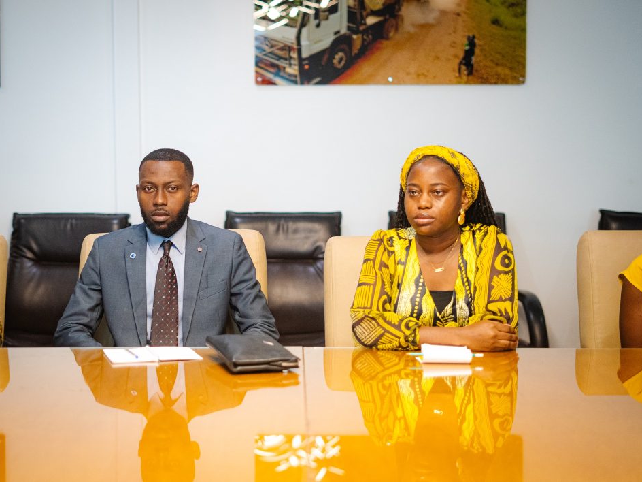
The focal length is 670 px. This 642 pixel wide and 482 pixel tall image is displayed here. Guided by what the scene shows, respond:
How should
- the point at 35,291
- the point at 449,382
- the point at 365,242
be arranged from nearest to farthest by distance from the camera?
the point at 449,382
the point at 365,242
the point at 35,291

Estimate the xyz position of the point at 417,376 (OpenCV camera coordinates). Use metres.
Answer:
(0.22, 0.31, 1.54)

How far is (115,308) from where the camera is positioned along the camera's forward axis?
2.37 m

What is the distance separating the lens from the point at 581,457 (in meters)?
1.05

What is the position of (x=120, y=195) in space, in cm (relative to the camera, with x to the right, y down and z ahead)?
(-116, -26, 385)

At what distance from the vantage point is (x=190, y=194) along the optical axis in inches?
103

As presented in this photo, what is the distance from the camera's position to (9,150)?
12.7 ft

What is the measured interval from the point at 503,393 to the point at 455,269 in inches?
33.2

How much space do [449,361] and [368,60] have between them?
2520mm

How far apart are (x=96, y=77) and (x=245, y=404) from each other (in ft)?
10.0

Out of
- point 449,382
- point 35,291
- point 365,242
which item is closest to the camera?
point 449,382

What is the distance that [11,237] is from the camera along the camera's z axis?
3681 millimetres

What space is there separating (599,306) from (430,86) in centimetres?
198

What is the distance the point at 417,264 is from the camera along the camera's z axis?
2235 mm

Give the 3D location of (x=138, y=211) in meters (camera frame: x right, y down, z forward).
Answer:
(-1.05, -0.17, 3.85)

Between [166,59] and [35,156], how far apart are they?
3.10ft

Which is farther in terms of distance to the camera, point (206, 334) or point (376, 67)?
point (376, 67)

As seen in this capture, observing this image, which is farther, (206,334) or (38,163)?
(38,163)

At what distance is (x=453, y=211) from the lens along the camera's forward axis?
7.36 feet

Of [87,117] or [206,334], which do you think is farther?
[87,117]

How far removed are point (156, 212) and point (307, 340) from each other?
1.29m

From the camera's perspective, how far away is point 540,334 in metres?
2.82

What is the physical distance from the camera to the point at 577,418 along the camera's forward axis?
4.09 ft
